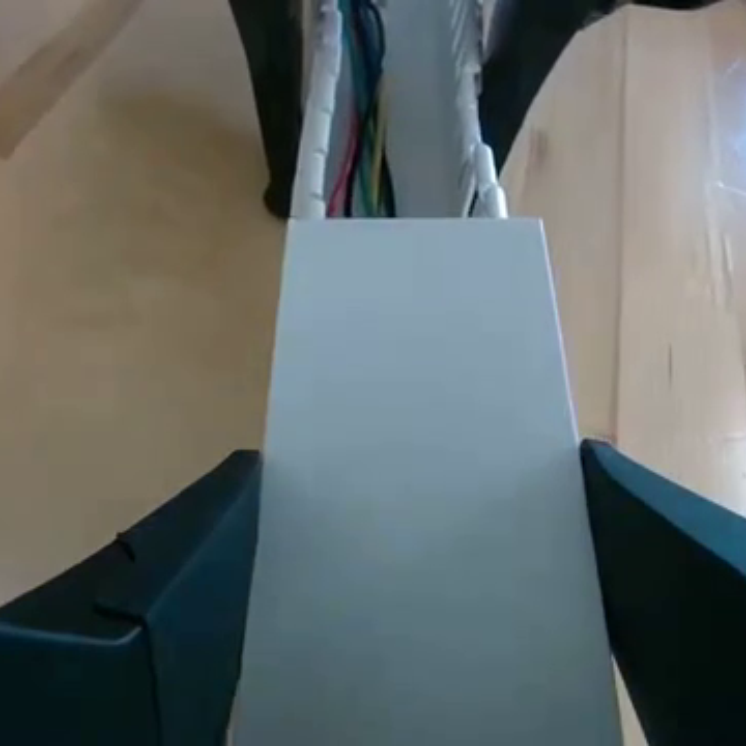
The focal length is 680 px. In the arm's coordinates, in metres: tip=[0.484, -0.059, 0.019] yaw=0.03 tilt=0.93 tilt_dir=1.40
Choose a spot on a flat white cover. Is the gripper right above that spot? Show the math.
Flat white cover: pixel (417, 415)
Where the gripper would land: (443, 489)
Gap right in the image ≈ -0.009 m
Gap up in the image ≈ 0.005 m
Image right, in the arm's axes = (cos(yaw), sin(yaw)) = (cos(0.03), sin(0.03)) = (1.000, 0.030)
Image up, in the arm's axes = (-sin(yaw), cos(yaw)) = (-0.030, 1.000)
Move = gap right × image right + gap up × image up = -0.009 × (1.000, 0.030) + 0.005 × (-0.030, 1.000) = (-0.009, 0.005) m
New position = tip + move = (0.484, -0.059) + (-0.009, 0.005) = (0.475, -0.054) m
Distance to move = √((-0.009)² + 0.005²) = 0.010 m
Lined up (within 0.02 m)? 0.010 < 0.02, so yes
